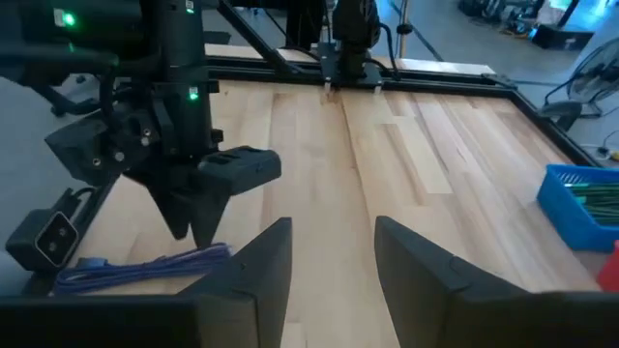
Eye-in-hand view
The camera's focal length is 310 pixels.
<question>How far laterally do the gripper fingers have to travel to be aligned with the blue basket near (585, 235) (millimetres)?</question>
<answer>322mm to the right</answer>
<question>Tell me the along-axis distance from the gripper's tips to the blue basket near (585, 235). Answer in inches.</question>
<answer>~9.0in</answer>
